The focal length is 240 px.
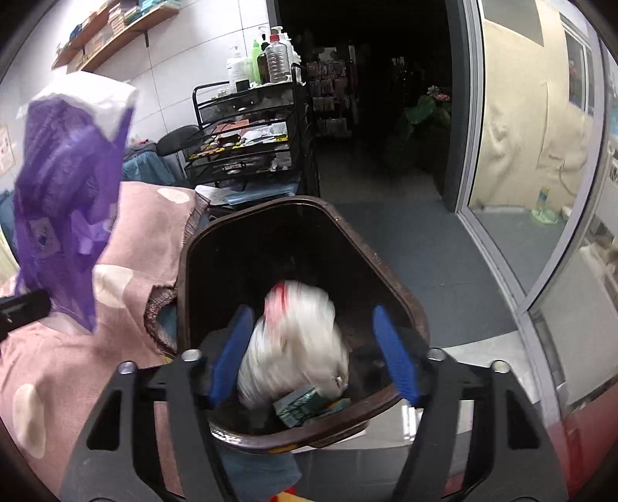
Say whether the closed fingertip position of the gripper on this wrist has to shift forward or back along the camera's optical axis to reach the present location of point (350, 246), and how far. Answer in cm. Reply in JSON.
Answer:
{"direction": "forward", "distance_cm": 13.6}

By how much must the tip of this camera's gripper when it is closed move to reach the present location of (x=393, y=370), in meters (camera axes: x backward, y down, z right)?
(0.046, 0.012, 0.031)

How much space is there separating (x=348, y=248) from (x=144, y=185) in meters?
0.42

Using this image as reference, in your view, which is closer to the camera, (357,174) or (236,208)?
(236,208)

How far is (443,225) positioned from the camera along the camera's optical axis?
129.1 cm

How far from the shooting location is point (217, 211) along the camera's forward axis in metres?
0.67

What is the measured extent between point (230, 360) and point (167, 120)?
1.53m

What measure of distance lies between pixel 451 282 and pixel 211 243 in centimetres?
102.9

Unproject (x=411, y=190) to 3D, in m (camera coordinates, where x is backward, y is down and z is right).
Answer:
(-1.686, -0.453, 0.749)

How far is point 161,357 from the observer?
0.15 metres

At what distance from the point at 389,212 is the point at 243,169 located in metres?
1.10

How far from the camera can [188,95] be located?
0.98 metres

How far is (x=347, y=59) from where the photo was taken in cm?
234.1

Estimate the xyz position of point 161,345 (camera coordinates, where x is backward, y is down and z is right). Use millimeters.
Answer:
(-159, 81, -129)

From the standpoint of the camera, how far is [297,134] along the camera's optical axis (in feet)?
2.12

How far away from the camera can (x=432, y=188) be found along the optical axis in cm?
166.6

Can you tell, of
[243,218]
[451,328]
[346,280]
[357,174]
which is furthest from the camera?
[357,174]

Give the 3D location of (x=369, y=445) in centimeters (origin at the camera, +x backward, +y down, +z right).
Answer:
(-51.4, 58.4, 16.5)

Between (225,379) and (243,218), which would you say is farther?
(243,218)

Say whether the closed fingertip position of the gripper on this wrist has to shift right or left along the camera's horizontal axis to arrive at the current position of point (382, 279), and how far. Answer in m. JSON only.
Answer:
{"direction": "right", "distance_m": 0.063}

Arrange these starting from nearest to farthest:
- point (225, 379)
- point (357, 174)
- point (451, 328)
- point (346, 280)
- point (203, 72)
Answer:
point (225, 379) → point (346, 280) → point (451, 328) → point (203, 72) → point (357, 174)

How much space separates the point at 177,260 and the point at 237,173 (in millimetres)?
386

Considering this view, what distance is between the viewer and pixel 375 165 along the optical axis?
2.13 m

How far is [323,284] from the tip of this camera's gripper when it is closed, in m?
0.28

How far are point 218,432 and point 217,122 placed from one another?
807 mm

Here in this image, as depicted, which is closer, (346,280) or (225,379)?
(225,379)

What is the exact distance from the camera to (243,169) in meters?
0.60
